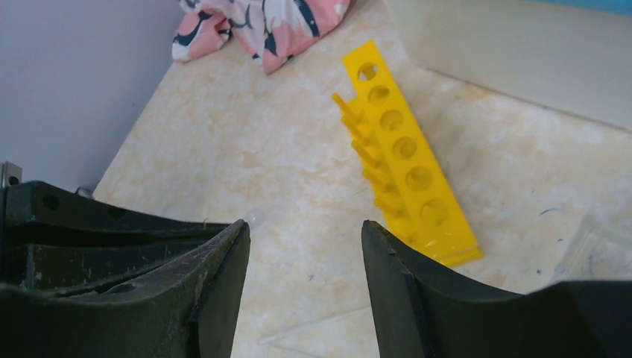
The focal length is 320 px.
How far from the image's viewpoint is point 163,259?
0.604ft

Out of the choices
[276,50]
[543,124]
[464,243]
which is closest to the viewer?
[464,243]

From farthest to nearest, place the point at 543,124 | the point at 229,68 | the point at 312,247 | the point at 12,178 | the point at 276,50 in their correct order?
the point at 229,68 → the point at 276,50 → the point at 312,247 → the point at 543,124 → the point at 12,178

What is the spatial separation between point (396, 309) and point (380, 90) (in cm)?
26.7

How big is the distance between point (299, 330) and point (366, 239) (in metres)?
0.287

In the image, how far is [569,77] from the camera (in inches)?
10.38

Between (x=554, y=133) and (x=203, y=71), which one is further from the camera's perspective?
(x=203, y=71)

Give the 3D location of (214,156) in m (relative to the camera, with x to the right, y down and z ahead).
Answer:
(-0.166, -0.041, 0.526)

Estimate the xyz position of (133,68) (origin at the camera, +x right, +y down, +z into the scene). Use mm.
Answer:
(-372, -229, 648)

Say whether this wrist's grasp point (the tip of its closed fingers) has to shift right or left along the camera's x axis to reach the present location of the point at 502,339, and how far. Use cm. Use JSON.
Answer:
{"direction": "right", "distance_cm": 3.2}

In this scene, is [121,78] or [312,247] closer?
[312,247]

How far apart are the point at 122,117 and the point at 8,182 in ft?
1.976

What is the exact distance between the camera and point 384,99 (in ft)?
1.046

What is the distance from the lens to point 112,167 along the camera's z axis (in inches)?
25.61

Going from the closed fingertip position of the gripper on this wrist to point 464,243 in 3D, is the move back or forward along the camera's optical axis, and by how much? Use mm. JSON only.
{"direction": "forward", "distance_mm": 95}

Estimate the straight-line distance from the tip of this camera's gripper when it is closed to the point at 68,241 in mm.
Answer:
117

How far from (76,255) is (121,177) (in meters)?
0.549

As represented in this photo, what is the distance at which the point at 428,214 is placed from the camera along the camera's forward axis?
264mm

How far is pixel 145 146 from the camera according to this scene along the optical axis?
2.033ft

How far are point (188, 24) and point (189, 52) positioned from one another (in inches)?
2.20

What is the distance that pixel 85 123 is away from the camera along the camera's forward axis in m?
0.632

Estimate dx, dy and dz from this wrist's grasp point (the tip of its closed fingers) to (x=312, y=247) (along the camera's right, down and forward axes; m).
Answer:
(0.000, 0.062, 0.253)

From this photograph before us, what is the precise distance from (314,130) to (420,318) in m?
0.392

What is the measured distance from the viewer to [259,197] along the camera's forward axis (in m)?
0.461

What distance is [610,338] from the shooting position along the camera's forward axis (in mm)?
31

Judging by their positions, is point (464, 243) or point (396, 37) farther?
point (396, 37)

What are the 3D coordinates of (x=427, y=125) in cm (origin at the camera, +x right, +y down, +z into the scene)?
(13.1, -6.5, 37.9)
